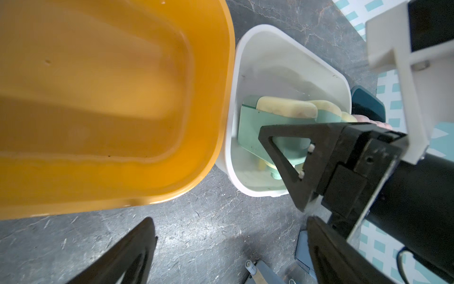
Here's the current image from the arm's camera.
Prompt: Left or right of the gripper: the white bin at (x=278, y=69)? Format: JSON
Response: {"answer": "right"}

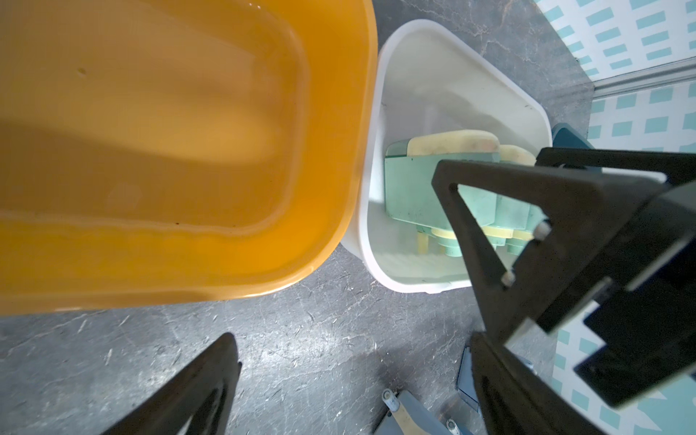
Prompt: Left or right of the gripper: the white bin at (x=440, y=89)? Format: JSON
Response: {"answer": "right"}

